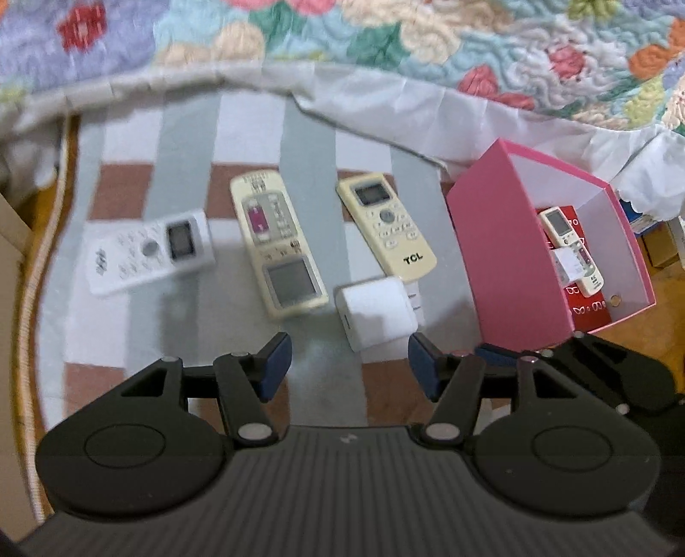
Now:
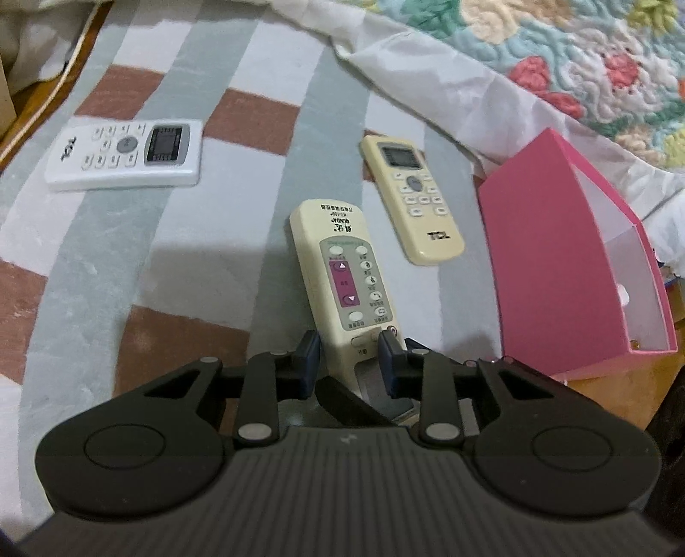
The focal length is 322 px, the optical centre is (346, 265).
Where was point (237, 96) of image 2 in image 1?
[223, 169]
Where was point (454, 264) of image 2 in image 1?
[431, 274]
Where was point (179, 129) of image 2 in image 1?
[187, 224]
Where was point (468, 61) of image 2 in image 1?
[418, 85]
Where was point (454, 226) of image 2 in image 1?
[425, 245]
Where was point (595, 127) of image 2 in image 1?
[550, 113]
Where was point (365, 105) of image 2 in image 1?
[333, 146]
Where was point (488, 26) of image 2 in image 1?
[431, 49]
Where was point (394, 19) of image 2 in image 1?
[343, 63]
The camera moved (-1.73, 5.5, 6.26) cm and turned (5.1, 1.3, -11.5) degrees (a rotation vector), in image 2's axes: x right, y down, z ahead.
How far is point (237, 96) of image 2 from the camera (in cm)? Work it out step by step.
Match in image 1: (223, 169)
Lens distortion: too large to triangulate
Depth by eye ≈ 24.3 cm
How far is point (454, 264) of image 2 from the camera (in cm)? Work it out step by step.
Match in image 1: (431, 274)
Lens distortion: small
With the camera's turn undone = (431, 274) rotated by (-5.1, -1.3, 11.5) degrees = (418, 319)
Parallax in y = 319 - 264 = 55 px
Pixels from centre = 319 - 265 = 54 px
Depth = (focal length · move down - pixels from centre · move ahead) / parallax = (322 · 5.5 - 54 · 6.26) / 55 = (1771 - 338.04) / 55 = 1432.96 / 55 = 26.1 cm
